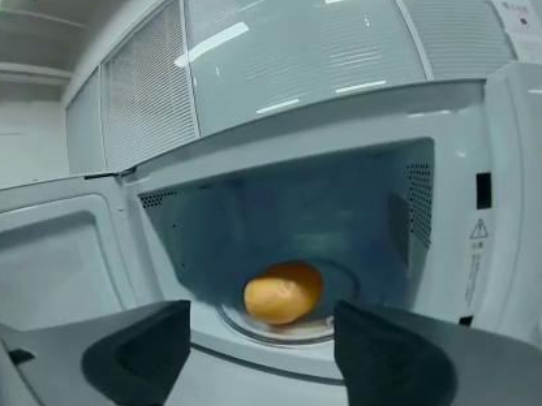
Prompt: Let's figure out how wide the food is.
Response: Approx. 8.6 cm.

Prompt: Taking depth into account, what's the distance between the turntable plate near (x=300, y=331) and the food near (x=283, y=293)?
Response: Approx. 5.0 cm.

